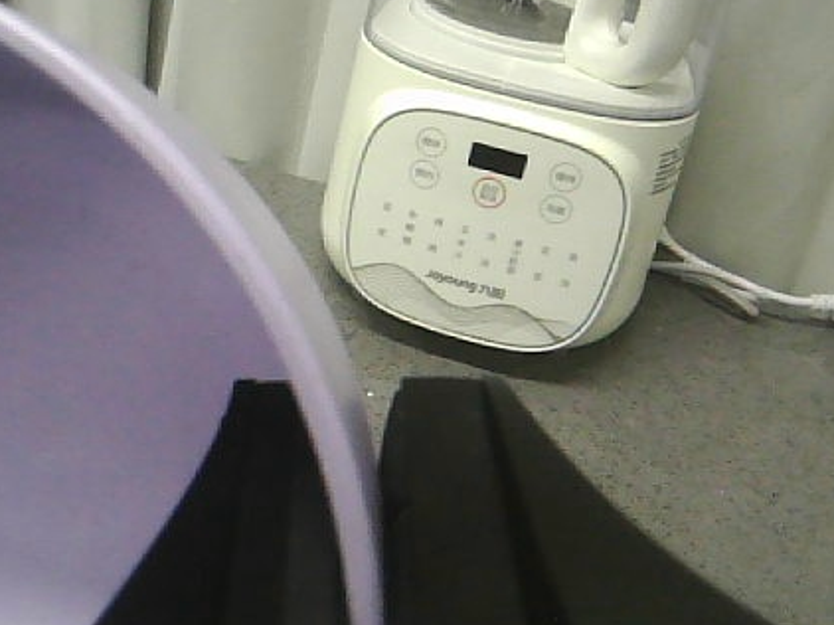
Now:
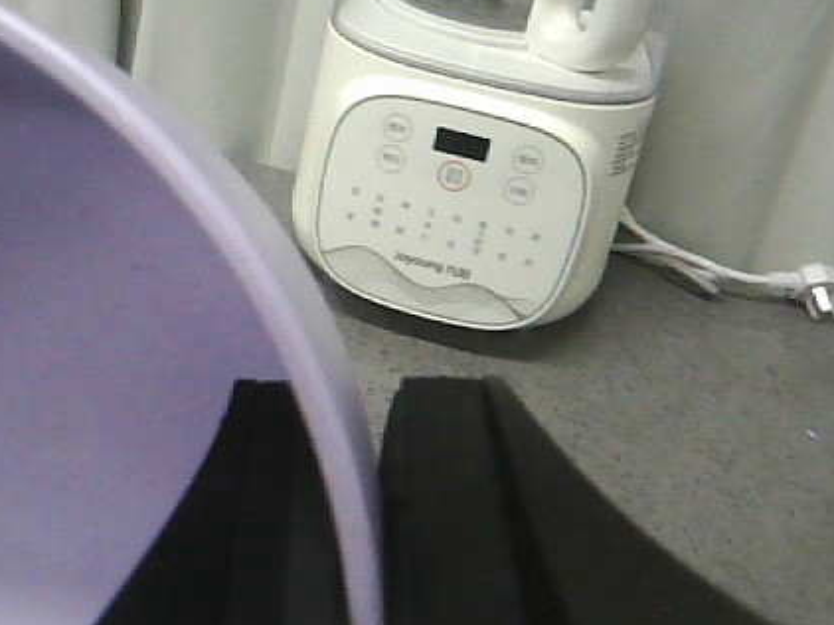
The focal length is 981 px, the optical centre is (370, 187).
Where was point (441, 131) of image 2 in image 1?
[476, 146]
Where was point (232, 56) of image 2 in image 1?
[261, 65]
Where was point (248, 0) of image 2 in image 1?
[277, 9]
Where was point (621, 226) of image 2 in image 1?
[660, 245]
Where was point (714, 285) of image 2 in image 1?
[755, 307]
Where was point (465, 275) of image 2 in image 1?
[499, 295]
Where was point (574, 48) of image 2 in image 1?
[614, 61]
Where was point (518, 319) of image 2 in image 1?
[554, 341]
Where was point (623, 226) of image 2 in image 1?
[662, 245]
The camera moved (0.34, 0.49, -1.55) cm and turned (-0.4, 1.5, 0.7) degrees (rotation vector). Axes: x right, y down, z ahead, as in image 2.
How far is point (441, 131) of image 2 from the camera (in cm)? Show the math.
Match in image 1: (476, 146)
Lens distortion: small
Corrected for the turn = (476, 146) rotated by (0.4, -1.5, -0.7) degrees = (450, 138)
Shift in x = 450 - 441 = 9 px, too small to triangulate
Depth by eye ≈ 52.8 cm
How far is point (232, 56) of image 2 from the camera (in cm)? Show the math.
Match in image 1: (261, 65)
Lens distortion: small
Corrected for the turn = (261, 65) rotated by (0.4, -1.5, -0.7) degrees = (233, 59)
Shift in y = 59 - 56 = 3 px, too small to triangulate
Depth by eye ≈ 75.3 cm
